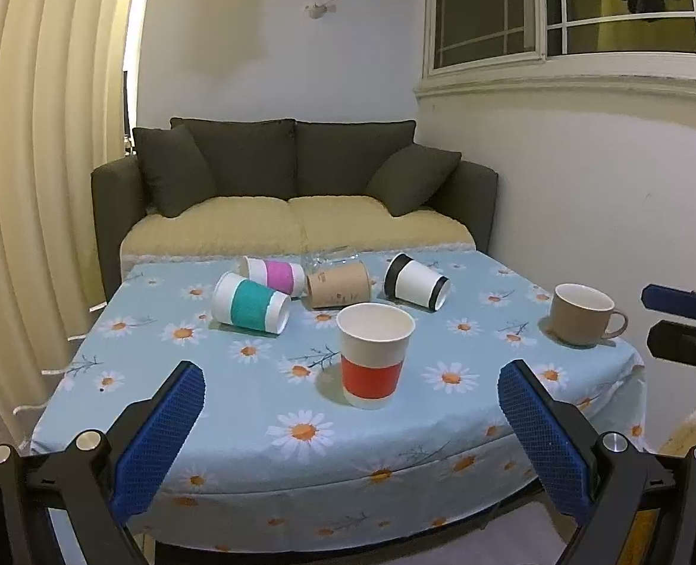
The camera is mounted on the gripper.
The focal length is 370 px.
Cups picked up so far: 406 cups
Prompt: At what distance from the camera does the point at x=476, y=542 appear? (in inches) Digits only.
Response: 21.9

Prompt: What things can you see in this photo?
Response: I can see paper cups, a mug, a table with a floral cloth, a sofa with cushions, a curtain, a window and gripper fingers.

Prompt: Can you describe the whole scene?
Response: A table with a floral cloth holds several cups, some standing and some lying on their sides. Behind it is a dark sofa against a pale wall, with a curtain on the left and a window at the upper right. Parts of a gripper show at the edges of the view.

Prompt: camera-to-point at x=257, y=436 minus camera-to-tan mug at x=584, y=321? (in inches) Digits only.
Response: -4.9

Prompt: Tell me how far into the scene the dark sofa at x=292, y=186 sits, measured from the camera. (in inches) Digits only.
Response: 59.7

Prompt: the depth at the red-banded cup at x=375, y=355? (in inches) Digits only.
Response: 12.7

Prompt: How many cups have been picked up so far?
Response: So far, 406 cups have been picked up.

